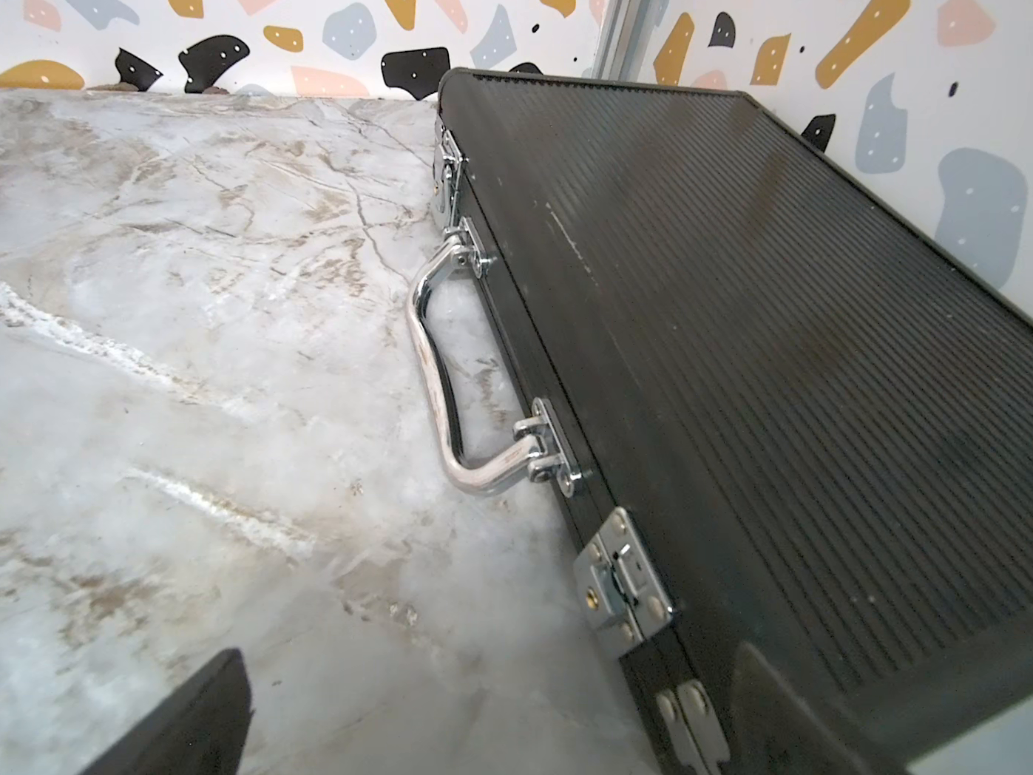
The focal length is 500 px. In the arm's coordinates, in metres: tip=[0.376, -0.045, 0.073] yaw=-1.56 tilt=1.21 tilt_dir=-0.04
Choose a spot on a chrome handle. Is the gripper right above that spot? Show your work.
Chrome handle: at (438, 380)
Where the gripper would land: (470, 739)
Offset right in the picture ≈ -0.019 m
Offset up in the picture ≈ 0.114 m
Picture right, in the arm's axes = (cos(yaw), sin(yaw)) = (cos(-1.56), sin(-1.56)) = (0.011, -1.000)
Picture up, in the arm's axes = (-sin(yaw), cos(yaw)) = (1.000, 0.011)
Move = offset right × picture right + offset up × picture up = -0.019 × (0.011, -1.000) + 0.114 × (1.000, 0.011) = (0.114, 0.020) m
New position = tip + move = (0.376, -0.045) + (0.114, 0.020) = (0.490, -0.025) m
Length of the move = √(0.114² + 0.020²) = 0.116 m
Lined up (within 0.02 m)? 0.116 ≥ 0.02, so no
